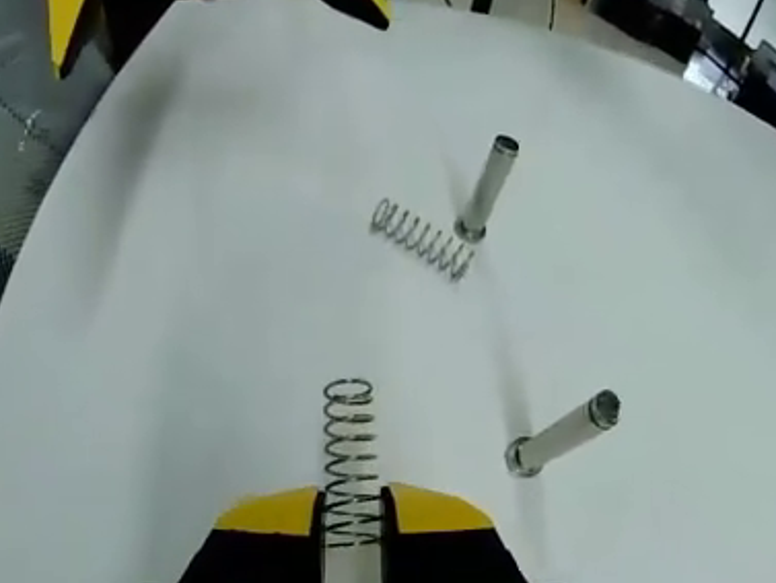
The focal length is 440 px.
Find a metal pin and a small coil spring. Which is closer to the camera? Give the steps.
Metal pin: at (593, 419), depth: about 10.8 cm
Small coil spring: at (400, 225), depth: about 21.3 cm
Comparison: 10.8 < 21.3
Answer: metal pin
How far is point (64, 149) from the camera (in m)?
0.251
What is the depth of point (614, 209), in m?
0.250
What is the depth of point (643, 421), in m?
0.166
